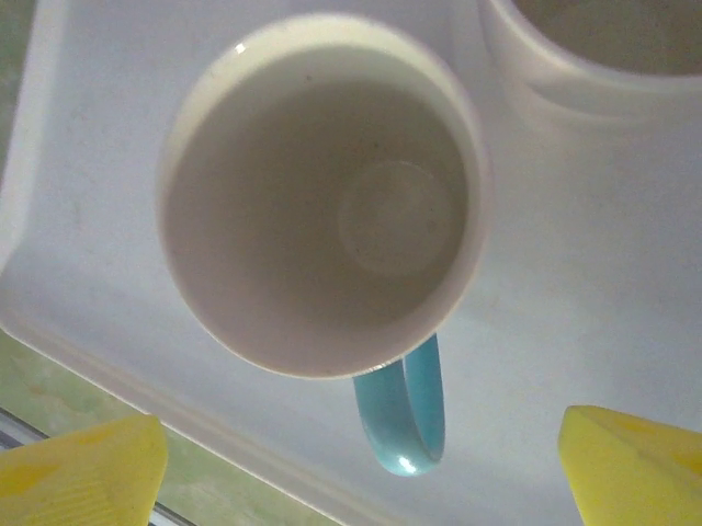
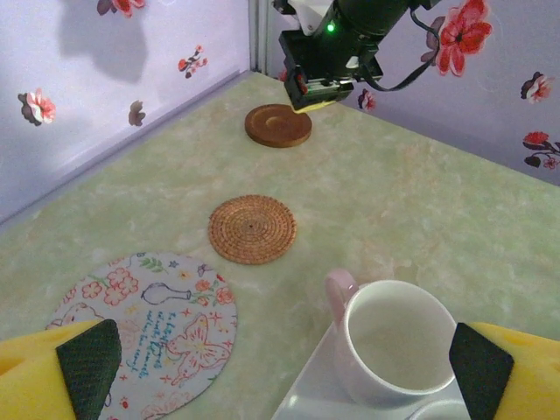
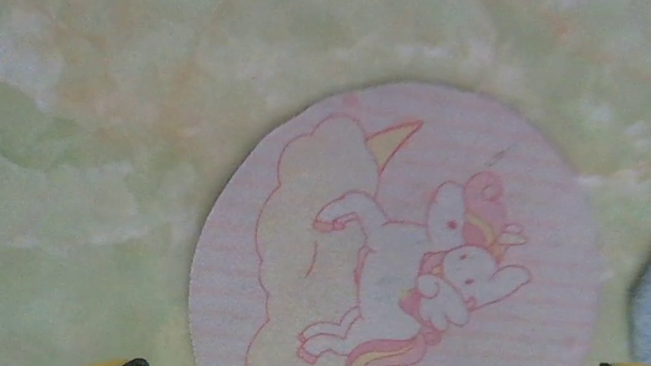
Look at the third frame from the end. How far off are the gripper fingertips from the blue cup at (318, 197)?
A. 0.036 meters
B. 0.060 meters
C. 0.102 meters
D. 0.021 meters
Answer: C
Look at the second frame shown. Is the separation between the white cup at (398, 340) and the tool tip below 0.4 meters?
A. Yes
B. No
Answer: A
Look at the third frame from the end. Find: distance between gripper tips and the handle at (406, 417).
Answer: 0.013 meters
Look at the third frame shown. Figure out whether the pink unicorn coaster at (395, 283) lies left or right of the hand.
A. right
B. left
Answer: A
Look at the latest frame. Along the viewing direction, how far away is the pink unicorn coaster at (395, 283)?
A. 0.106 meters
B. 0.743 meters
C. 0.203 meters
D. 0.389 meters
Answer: C
